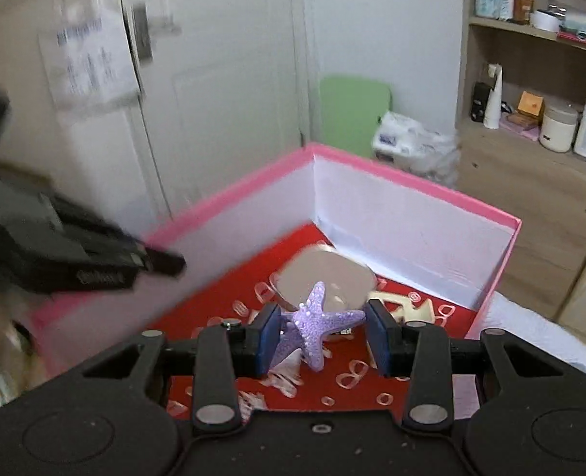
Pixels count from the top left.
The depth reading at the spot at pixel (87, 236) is 184 mm.
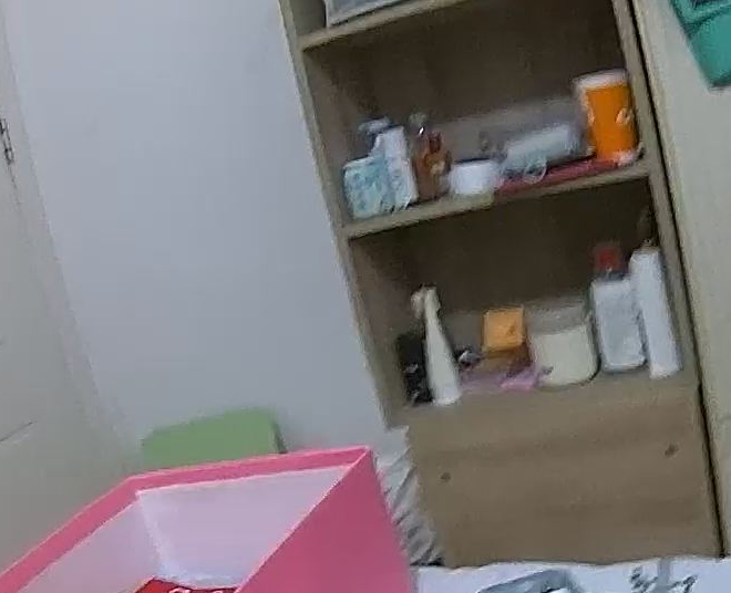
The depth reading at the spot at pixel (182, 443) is 1906 mm.
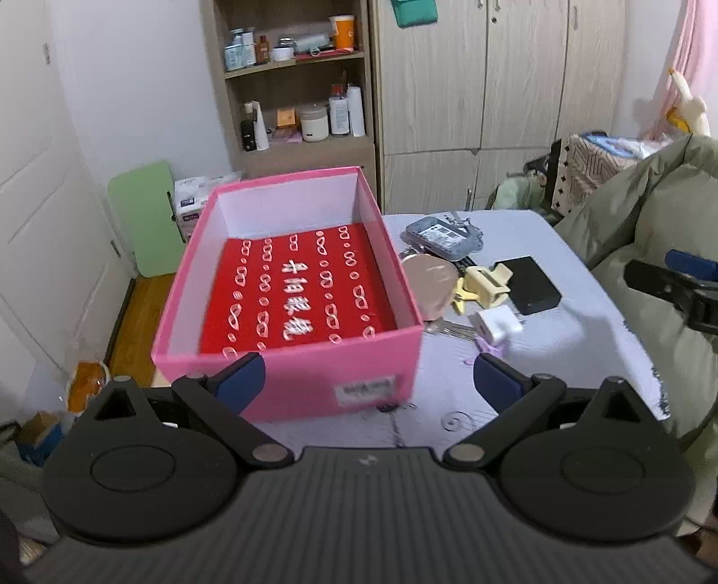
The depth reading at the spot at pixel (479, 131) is 1144 mm.
